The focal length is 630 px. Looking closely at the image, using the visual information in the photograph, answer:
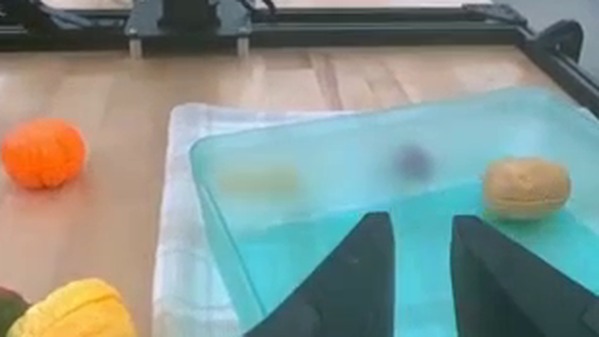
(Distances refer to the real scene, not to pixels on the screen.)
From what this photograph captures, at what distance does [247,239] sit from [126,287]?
7.6 cm

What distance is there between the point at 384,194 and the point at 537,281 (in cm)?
35.2

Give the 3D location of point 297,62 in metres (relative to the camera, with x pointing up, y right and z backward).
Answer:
(0.108, 0.000, -0.638)

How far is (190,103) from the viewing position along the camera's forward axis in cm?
52.7

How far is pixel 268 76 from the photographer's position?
1.996 ft

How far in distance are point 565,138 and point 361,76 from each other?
0.237 m

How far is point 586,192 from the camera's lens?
1.356 ft

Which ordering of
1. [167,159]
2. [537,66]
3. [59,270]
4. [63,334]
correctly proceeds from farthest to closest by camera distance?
1. [537,66]
2. [167,159]
3. [59,270]
4. [63,334]

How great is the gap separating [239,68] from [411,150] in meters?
0.253

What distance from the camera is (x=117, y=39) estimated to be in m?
0.646

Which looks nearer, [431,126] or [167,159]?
[431,126]

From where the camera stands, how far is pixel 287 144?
1.268 feet

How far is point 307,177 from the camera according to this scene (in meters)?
0.403

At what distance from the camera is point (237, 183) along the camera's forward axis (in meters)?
0.382

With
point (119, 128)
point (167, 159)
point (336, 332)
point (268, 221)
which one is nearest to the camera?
point (336, 332)

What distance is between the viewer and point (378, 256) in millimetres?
88

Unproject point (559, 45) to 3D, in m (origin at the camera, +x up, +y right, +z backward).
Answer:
(0.131, 0.277, -0.641)

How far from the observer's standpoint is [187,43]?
64.3 centimetres

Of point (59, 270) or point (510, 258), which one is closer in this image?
point (510, 258)

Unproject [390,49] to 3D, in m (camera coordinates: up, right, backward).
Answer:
(0.130, 0.101, -0.675)

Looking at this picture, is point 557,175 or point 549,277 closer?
point 549,277

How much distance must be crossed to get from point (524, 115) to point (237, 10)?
0.353 m

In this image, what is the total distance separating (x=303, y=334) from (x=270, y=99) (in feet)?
1.655
